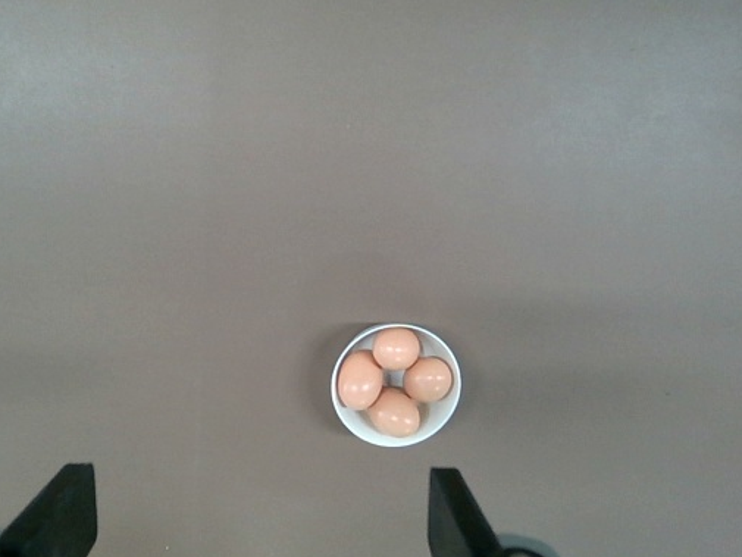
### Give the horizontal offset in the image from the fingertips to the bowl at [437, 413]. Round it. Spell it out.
right: fourteen centimetres

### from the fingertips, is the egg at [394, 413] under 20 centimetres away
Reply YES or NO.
NO

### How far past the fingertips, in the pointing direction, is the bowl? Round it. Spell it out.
thirty-six centimetres

